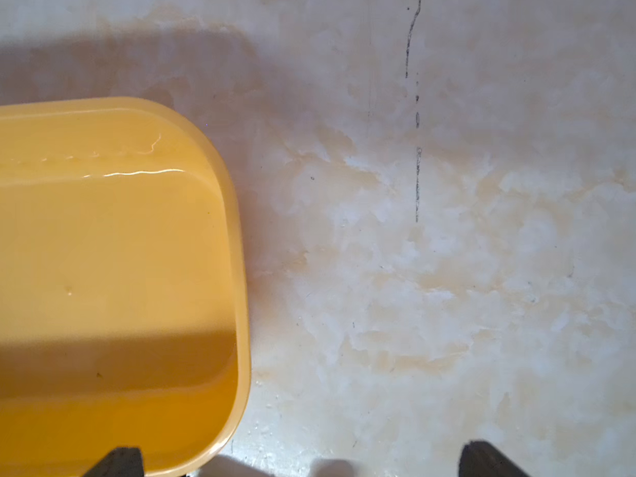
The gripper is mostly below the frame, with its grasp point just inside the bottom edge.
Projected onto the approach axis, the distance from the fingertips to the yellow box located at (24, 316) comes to 124 millimetres.
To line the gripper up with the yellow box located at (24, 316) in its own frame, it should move 176 millimetres to the left and 32 millimetres down.
